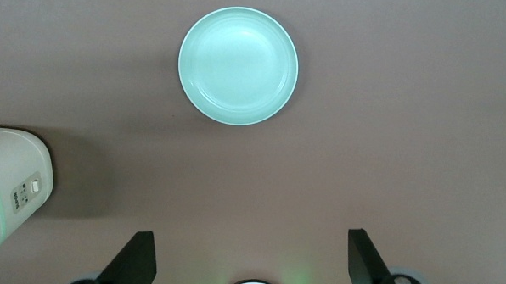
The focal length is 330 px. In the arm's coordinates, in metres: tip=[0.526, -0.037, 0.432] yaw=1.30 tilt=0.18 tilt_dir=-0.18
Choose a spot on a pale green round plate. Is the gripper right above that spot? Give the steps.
Pale green round plate: pixel (238, 60)
Going straight down, the gripper lands at: (266, 69)
Gap right in the picture: about -0.046 m
Gap up in the picture: about 0.015 m
Picture right, in the arm's axes = (cos(yaw), sin(yaw)) = (cos(1.30), sin(1.30)) = (0.267, 0.964)
Picture up, in the arm's axes = (-sin(yaw), cos(yaw)) = (-0.964, 0.267)
Move = gap right * picture right + gap up * picture up = -0.046 * (0.267, 0.964) + 0.015 * (-0.964, 0.267) = (-0.027, -0.040) m
Goal = tip + move = (0.526, -0.037) + (-0.027, -0.040) = (0.499, -0.077) m
Length of the move = sqrt((-0.027)^2 + (-0.040)^2) = 0.048 m
Lined up (within 0.02 m)? 0.048 >= 0.02, so no
